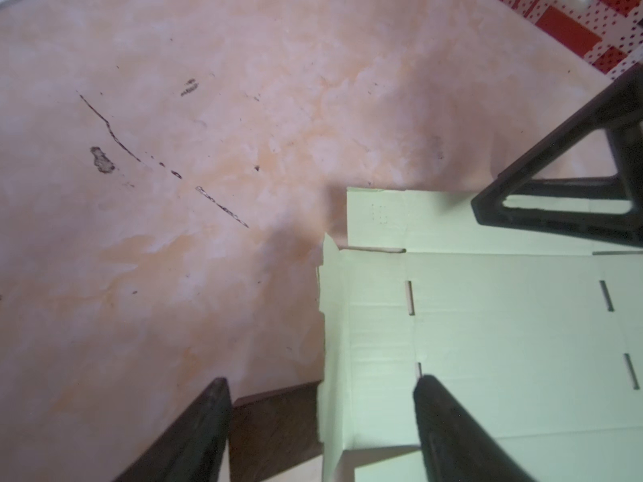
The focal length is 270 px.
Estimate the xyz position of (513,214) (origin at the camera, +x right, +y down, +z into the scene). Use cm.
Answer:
(10.2, -1.3, 14.3)

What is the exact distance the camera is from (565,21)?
0.307 meters

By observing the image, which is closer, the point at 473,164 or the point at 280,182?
the point at 280,182

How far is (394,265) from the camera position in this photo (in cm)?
17.7

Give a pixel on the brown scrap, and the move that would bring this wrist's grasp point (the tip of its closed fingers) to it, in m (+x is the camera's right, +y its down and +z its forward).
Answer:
(274,426), offset (-0.022, 0.030, 0.031)

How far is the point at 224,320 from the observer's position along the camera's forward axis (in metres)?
0.154

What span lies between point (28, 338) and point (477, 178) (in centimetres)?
29.1

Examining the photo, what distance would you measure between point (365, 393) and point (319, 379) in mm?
27

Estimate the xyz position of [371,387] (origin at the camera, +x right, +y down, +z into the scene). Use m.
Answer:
(0.028, 0.077, 0.153)

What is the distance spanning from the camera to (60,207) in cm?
16.2

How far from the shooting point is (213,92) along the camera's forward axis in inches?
7.90

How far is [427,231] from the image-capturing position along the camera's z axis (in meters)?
0.187

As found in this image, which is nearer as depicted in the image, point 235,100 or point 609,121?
point 609,121

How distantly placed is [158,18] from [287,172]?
0.536 feet

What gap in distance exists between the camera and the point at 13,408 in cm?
13.1

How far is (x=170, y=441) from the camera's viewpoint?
0.217 ft

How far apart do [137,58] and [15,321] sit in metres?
0.177

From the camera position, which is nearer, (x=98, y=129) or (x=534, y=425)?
(x=534, y=425)
